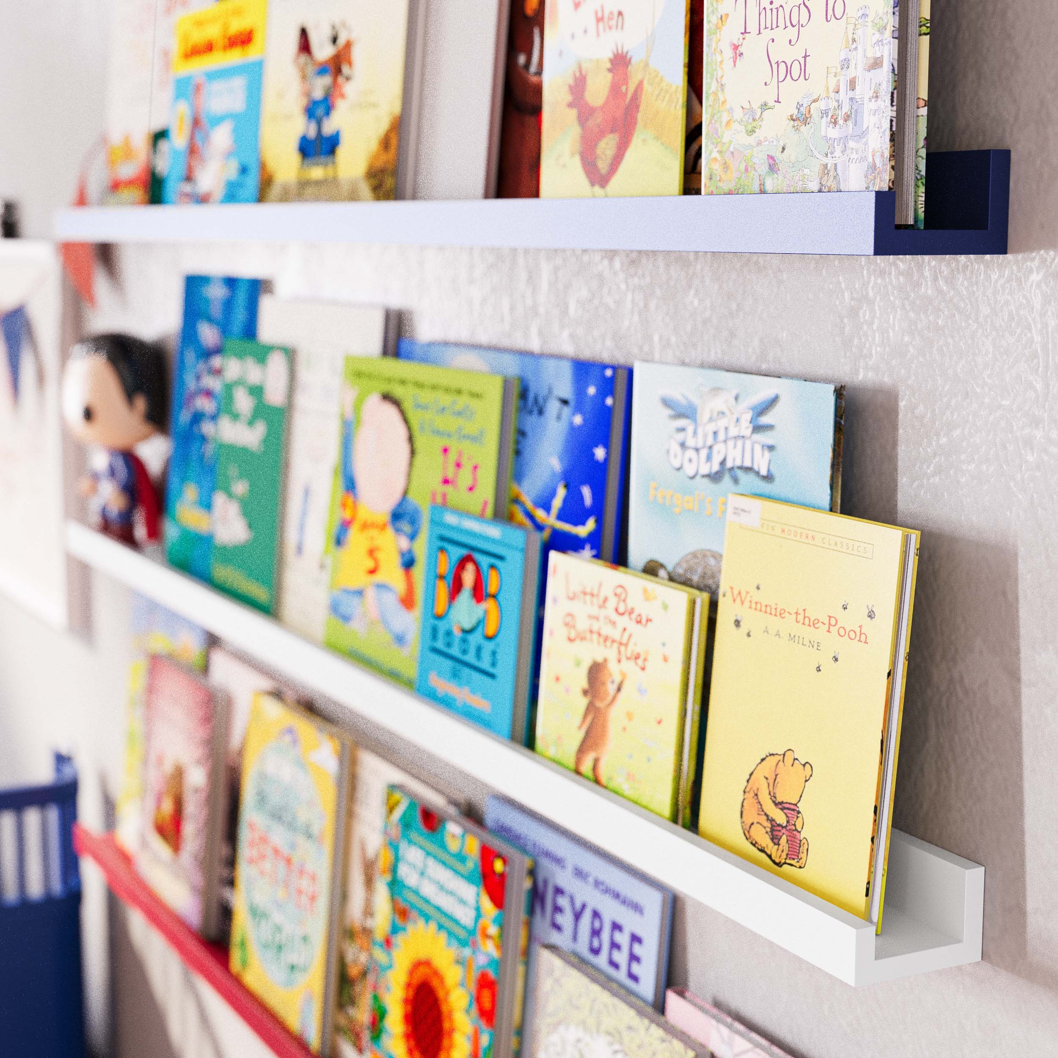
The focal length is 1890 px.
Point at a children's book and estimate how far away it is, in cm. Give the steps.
Pixel: (809, 695)
Edge pixels: (806, 889), (809, 511)
Span in pixels = √((809 - 806)² + (889 - 511)²) = 378 px
True span ≈ 21.7 cm
Depth = focal length · true span / span in pixels = 1890 · 21.7 / 378 = 108.5 cm
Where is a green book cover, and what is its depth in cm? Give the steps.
Pixel: (399, 490)
Edge pixels: (358, 658), (443, 369)
Span in pixels = √((443 - 358)² + (658 - 369)²) = 301 px
True span ≈ 22.4 cm
Depth = focal length · true span / span in pixels = 1890 · 22.4 / 301 = 140.7 cm
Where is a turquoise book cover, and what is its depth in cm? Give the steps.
Pixel: (201, 411)
Edge pixels: (180, 567), (218, 275)
Span in pixels = √((218 - 180)² + (567 - 275)²) = 294 px
True span ≈ 26.5 cm
Depth = focal length · true span / span in pixels = 1890 · 26.5 / 294 = 170.4 cm
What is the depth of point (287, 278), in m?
1.625
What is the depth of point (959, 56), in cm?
105.8
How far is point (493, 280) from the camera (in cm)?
137.9
